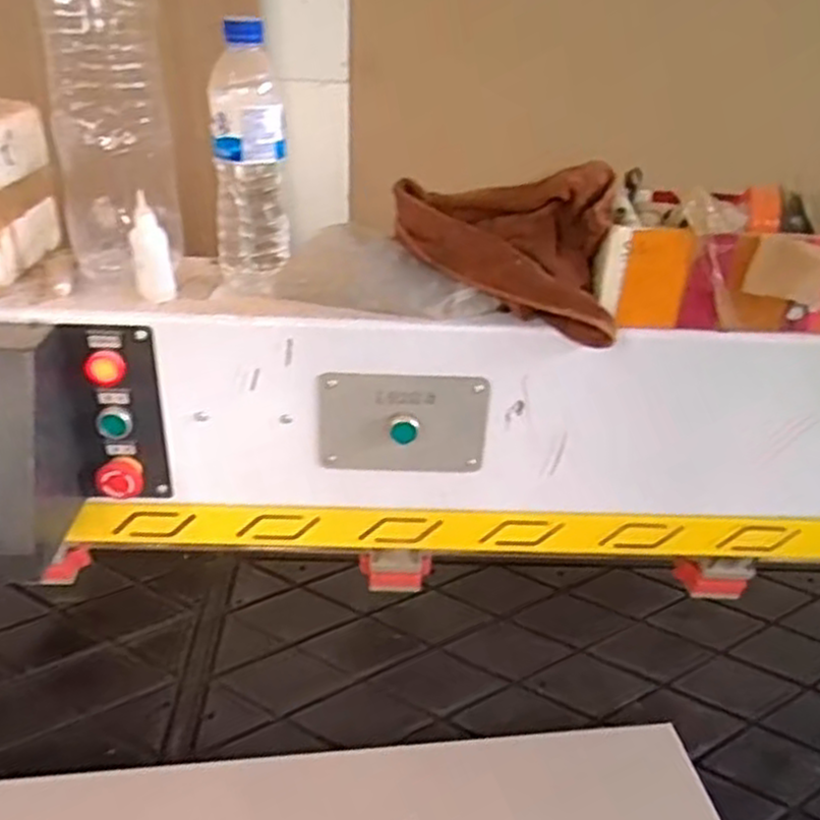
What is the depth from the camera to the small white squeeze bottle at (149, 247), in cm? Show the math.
Edges: (139, 189), (159, 304)
True span across the view ≈ 9.9 cm
Apparent span = sqrt((159 - 139)^2 + (304 - 189)^2) = 117 px
Focal length ≈ 790 px
Depth = focal length * true span / apparent span = 790 * 9.9 / 117 = 66.8 cm
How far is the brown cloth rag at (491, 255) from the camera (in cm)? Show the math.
Edges: (394, 225), (612, 225)
True span across the view ≈ 19.2 cm
Apparent span = 612 - 394 = 218 px
Depth = focal length * true span / apparent span = 790 * 19.2 / 218 = 69.6 cm
